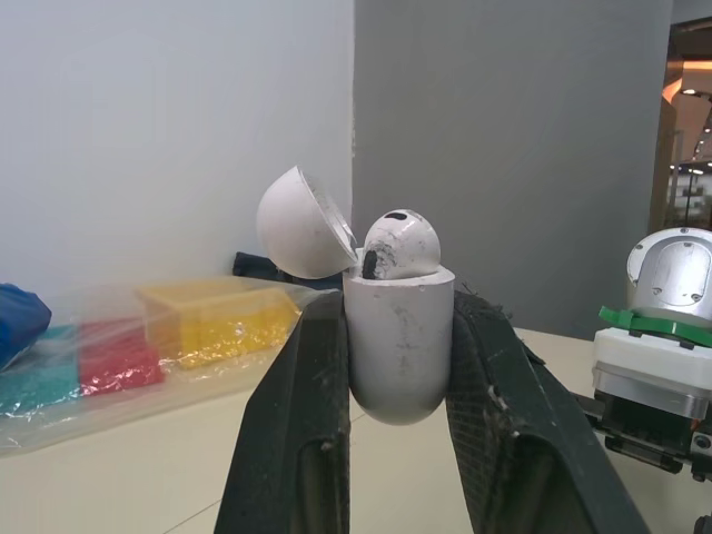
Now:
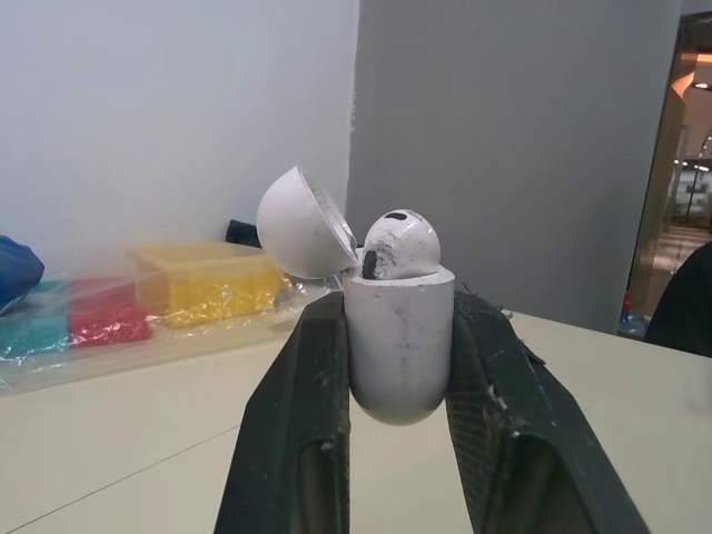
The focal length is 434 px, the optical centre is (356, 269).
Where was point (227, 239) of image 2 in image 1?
[235, 272]
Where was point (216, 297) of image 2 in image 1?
[230, 335]
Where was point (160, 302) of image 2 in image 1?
[173, 344]
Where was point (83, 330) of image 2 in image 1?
[95, 380]
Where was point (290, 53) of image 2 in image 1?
[287, 85]
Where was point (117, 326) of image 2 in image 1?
[129, 373]
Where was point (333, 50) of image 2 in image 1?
[328, 80]
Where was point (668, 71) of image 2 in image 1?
[662, 79]
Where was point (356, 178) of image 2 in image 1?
[359, 204]
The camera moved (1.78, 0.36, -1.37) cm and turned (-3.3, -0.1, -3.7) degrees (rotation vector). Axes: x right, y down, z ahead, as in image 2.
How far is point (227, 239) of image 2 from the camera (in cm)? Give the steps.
In image 1: (235, 272)
Lens distortion: small
Corrected for the turn = (235, 272) rotated by (3.3, 0.1, 3.7) degrees = (236, 239)
Parallax in x = 236 - 227 = 9 px, too small to triangulate
Depth: about 72.4 cm
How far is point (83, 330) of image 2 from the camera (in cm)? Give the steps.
In image 1: (95, 380)
Lens distortion: small
Corrected for the turn = (95, 380) rotated by (3.3, 0.1, 3.7) degrees = (93, 337)
Parallax in x = 93 - 83 = 10 px
Pixels from centre = 93 - 356 = -263 px
Depth = (focal length * move right - pixels from centre * move ahead) / parallax = (434 * 1.78 - (-263) * (-1.37)) / 10 = (772.52 - 360.31) / 10 = 412.21 / 10 = 41.2 cm
